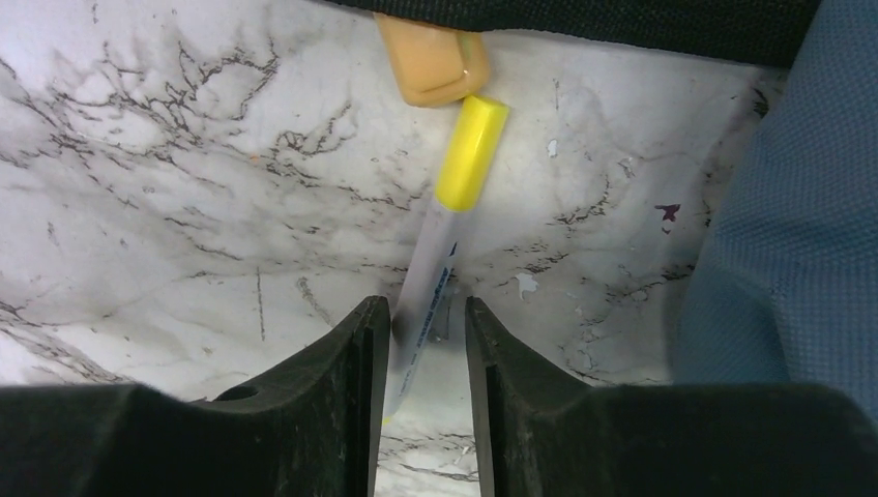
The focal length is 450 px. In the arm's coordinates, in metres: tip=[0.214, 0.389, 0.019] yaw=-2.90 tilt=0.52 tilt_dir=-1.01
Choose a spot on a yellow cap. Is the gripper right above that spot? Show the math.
Yellow cap: pixel (473, 155)
Where the gripper would land: (425, 308)
Offset right in the picture ≈ 0.016 m
Offset up in the picture ≈ 0.052 m
Picture right, in the arm's axes = (cos(yaw), sin(yaw)) = (cos(-2.90), sin(-2.90)) = (-0.971, -0.239)
Picture up, in the arm's axes = (-sin(yaw), cos(yaw)) = (0.239, -0.971)
Move = offset right · picture right + offset up · picture up = 0.016 · (-0.971, -0.239) + 0.052 · (0.239, -0.971) = (-0.003, -0.054) m
New position = tip + move = (0.214, 0.389) + (-0.003, -0.054) = (0.211, 0.335) m
Length of the move = √((-0.003)² + (-0.054)²) = 0.054 m
Lined up (within 0.02 m)? 0.054 ≥ 0.02, so no
